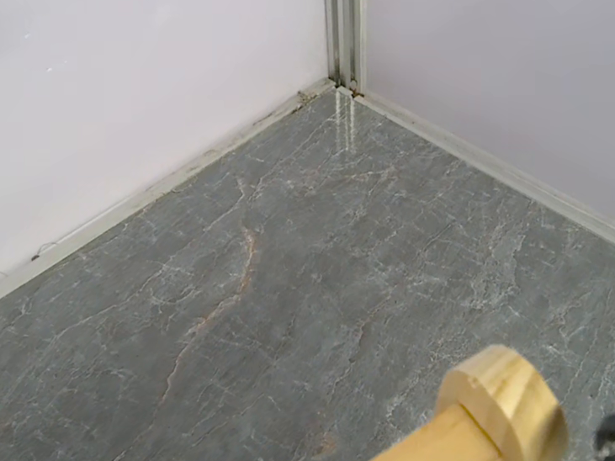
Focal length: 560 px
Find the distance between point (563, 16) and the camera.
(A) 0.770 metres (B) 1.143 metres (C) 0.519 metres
C
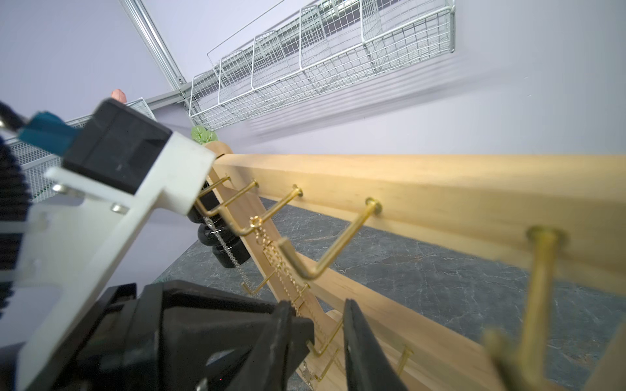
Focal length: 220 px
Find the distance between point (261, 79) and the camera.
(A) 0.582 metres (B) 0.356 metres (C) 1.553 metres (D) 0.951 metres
A
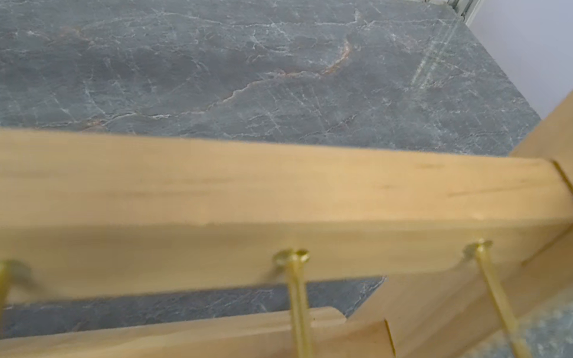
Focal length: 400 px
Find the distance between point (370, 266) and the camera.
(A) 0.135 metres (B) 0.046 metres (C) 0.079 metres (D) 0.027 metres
C
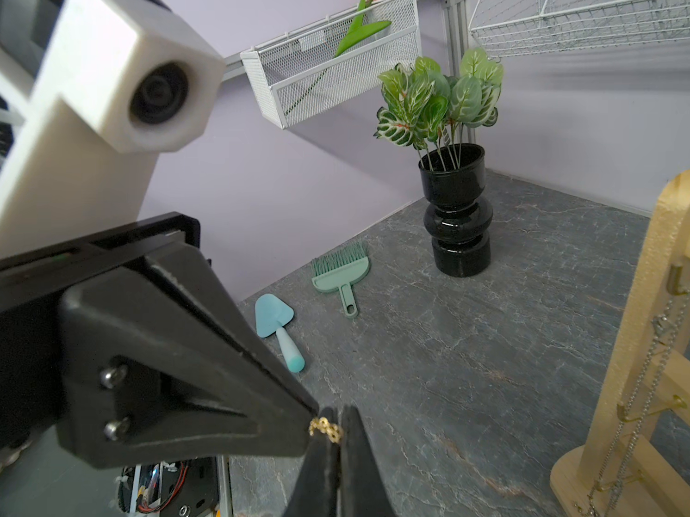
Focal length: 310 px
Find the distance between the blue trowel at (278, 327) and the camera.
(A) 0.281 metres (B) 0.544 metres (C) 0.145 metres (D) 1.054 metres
B
